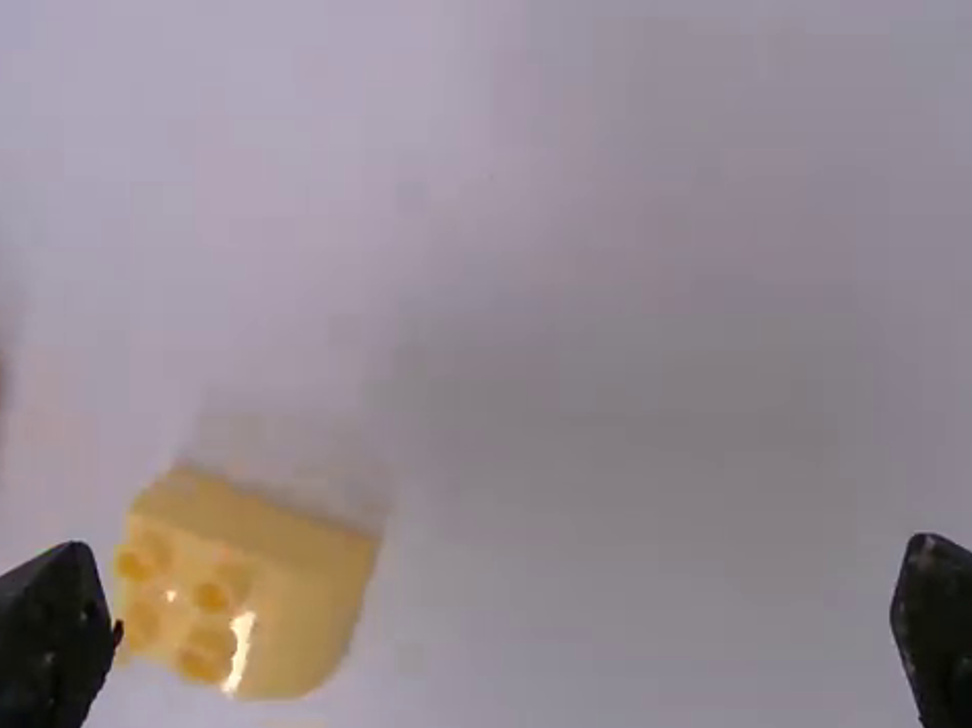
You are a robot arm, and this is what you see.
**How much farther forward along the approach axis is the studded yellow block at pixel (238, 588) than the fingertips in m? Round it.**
roughly 0.04 metres

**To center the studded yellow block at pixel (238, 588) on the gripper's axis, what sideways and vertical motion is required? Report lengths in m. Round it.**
0.05 metres to the left; 0.04 metres down

